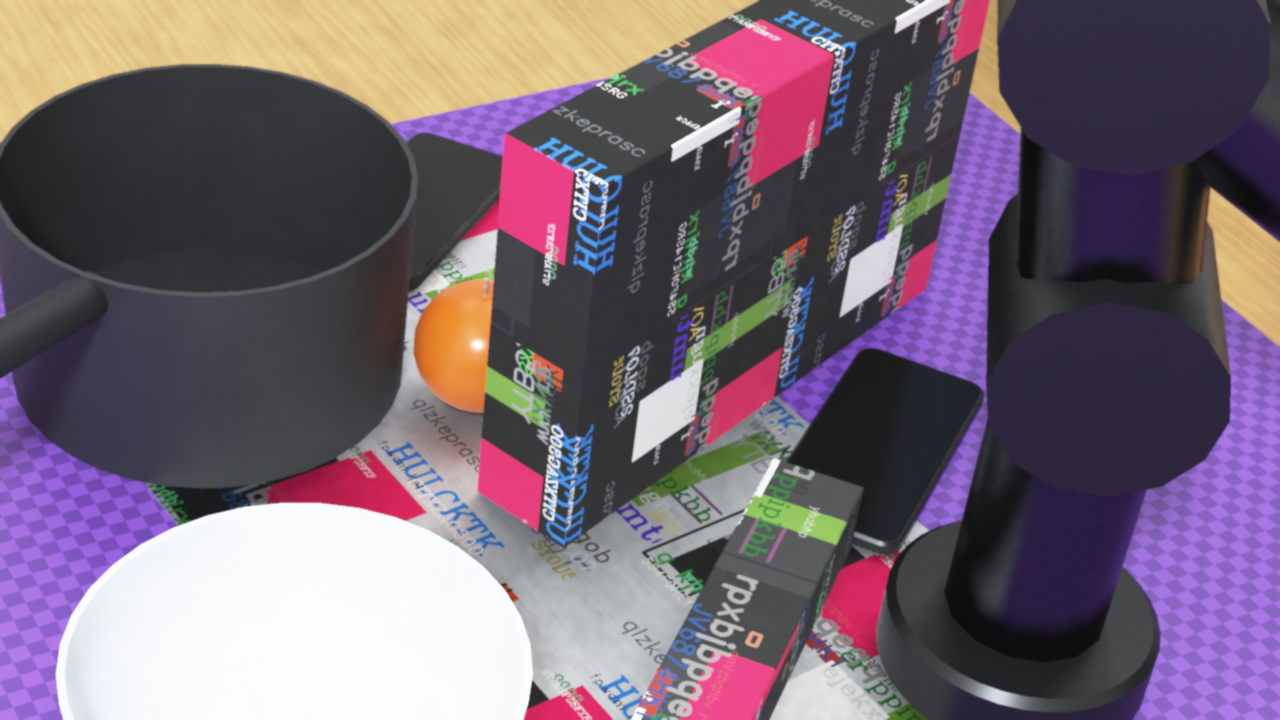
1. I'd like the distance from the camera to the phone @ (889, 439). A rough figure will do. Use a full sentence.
Along the camera's viewing axis, the phone @ (889, 439) is 1.14 metres out.
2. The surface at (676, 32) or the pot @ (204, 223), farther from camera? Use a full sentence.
Given the surface at (676, 32) and the pot @ (204, 223), the farther one from the lens is the surface at (676, 32).
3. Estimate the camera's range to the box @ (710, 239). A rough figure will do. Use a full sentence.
The box @ (710, 239) lies at roughly 1.04 metres from the camera.
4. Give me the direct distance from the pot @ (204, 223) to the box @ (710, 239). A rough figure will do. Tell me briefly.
Straight-line distance, the pot @ (204, 223) to the box @ (710, 239): 0.32 metres.
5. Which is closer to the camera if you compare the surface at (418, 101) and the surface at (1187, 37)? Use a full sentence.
Of the surface at (1187, 37) and the surface at (418, 101), the one nearer the lens is the surface at (1187, 37).
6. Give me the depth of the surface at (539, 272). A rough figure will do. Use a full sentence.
Seen from the camera, the surface at (539, 272) lies at a depth of 0.99 metres.
